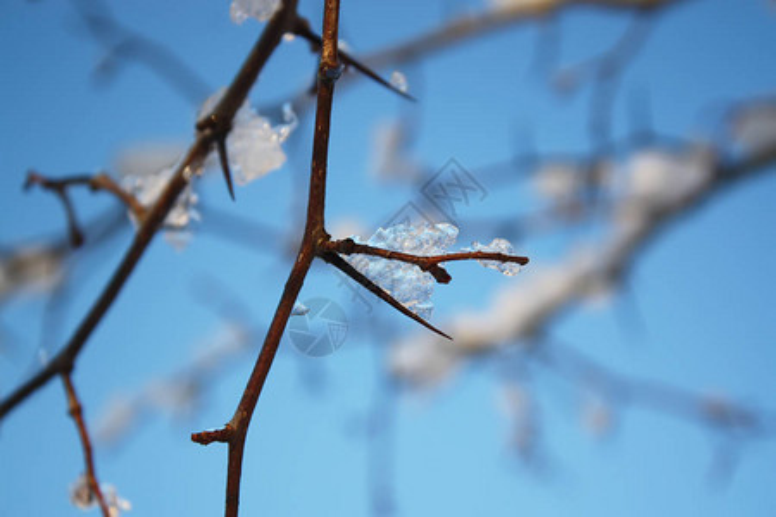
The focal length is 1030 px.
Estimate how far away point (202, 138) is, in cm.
31.3
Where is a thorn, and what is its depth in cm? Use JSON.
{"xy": [376, 290], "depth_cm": 20.4}
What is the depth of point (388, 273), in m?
0.233
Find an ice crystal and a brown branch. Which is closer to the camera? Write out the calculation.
Ice crystal: pixel (406, 273), depth ~ 23.3 cm
Brown branch: pixel (419, 259), depth ~ 20.9 cm
Compare the depths: 20.9 < 23.3
Closer: brown branch
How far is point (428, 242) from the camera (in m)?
0.231
